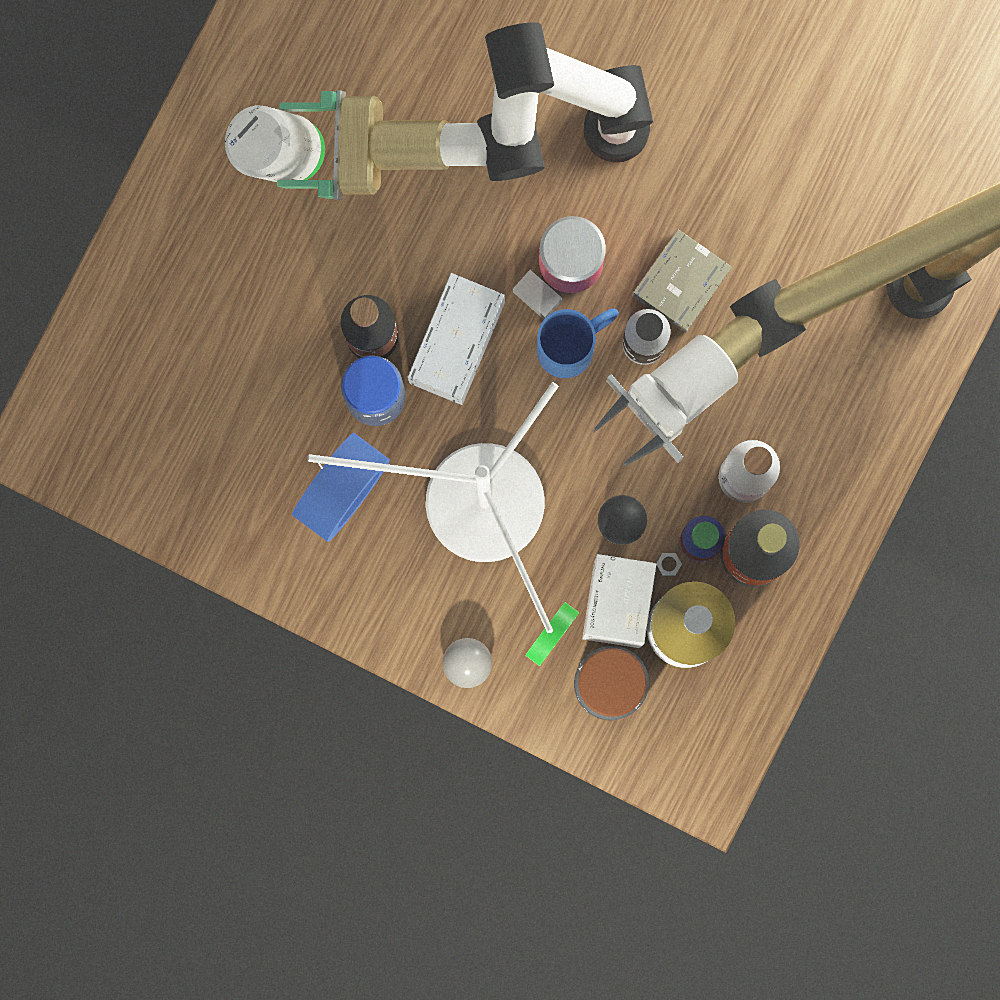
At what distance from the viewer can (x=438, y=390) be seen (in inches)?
159.90

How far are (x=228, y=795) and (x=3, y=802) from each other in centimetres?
30.9

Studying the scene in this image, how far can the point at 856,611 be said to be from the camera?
494.5cm

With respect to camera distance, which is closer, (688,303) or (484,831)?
(688,303)

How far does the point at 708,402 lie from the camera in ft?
12.49

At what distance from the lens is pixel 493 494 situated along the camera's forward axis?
13.453ft

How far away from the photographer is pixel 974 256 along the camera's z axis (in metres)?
3.88

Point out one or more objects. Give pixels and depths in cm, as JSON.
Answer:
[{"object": "jar", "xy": [373, 390], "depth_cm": 399.0}]

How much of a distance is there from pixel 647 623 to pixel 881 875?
1.00 metres

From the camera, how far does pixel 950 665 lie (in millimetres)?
4939

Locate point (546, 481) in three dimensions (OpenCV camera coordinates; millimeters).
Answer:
(53, -21, 4115)

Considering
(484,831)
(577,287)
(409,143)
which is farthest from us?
(484,831)

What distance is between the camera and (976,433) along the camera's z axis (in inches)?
195.36

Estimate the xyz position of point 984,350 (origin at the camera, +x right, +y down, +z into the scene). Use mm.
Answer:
(671, -207, 4970)

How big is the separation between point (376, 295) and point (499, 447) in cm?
22.7

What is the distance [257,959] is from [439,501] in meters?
1.06

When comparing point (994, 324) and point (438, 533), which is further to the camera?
point (994, 324)

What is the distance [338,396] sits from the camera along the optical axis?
4123mm
